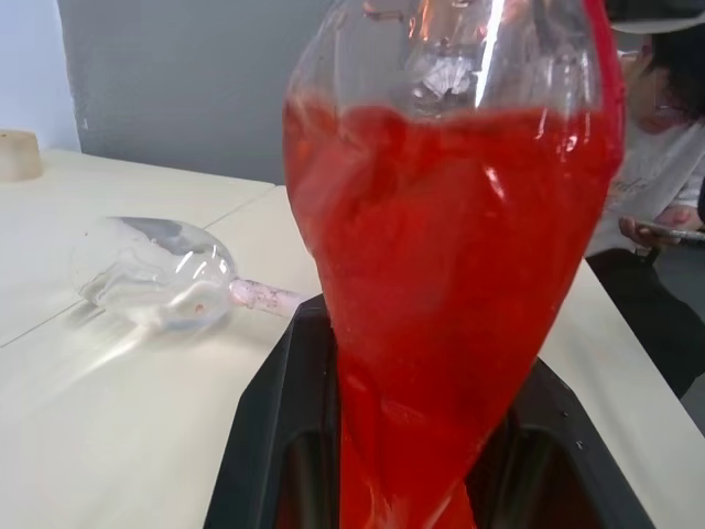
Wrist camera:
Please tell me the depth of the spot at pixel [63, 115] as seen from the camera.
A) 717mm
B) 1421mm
A
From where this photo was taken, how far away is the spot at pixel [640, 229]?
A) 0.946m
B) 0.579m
A
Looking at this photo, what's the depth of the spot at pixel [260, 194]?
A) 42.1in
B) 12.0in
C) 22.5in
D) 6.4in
C
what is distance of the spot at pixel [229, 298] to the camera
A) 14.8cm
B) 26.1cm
B
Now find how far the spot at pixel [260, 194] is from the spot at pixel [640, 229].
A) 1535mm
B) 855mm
B
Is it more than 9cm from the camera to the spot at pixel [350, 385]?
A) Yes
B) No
B
